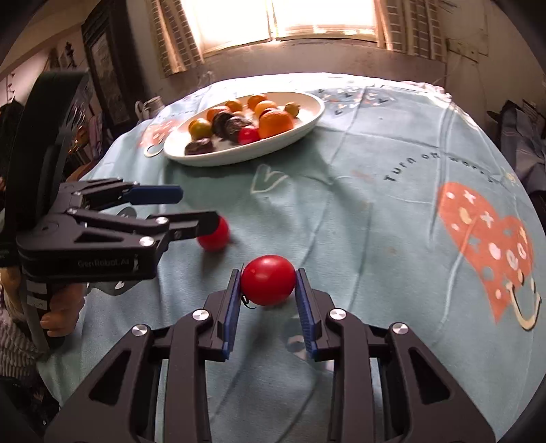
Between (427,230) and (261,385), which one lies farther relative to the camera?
(427,230)

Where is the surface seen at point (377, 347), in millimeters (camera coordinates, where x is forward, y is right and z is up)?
(63, 42, -49)

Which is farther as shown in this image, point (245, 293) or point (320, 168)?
point (320, 168)

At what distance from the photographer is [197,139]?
0.956 feet

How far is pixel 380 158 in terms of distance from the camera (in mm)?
209

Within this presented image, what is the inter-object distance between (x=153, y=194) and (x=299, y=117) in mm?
249

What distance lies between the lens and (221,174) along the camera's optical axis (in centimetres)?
24.7

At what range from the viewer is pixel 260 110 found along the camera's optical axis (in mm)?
298

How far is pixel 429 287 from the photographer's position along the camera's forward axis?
0.107m

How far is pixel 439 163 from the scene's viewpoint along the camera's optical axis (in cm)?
18.0

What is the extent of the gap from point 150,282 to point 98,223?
0.098 meters

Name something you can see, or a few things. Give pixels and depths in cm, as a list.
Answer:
- red tomato (268, 279): 10.7 cm
- worktop (358, 232): 15.3 cm

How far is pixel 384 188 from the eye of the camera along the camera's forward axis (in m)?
0.178

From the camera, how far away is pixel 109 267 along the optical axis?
0.074m

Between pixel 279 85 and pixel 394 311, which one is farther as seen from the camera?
pixel 279 85

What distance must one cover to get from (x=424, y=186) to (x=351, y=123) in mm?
163

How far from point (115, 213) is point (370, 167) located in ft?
1.121

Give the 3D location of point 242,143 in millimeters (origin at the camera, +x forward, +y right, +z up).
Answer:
(255, -36, 101)
